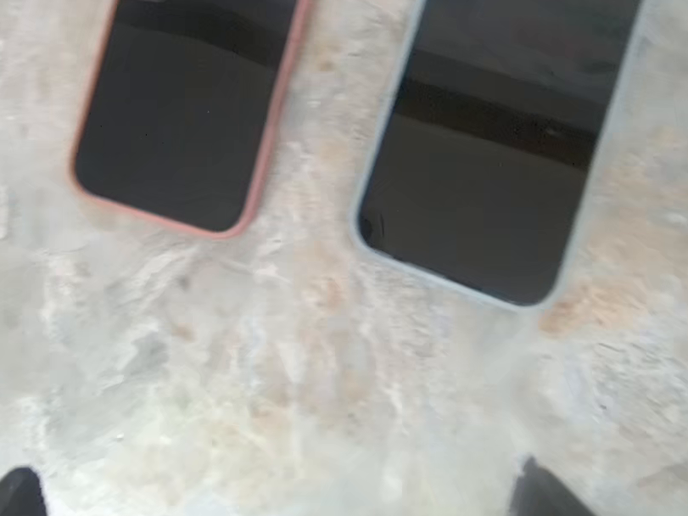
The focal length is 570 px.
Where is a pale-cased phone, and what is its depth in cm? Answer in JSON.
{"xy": [510, 74], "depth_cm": 19.8}
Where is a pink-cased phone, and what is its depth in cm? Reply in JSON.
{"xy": [207, 21], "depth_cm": 21.5}
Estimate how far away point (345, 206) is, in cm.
21.1
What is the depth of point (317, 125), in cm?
21.6
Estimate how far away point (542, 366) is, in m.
0.197
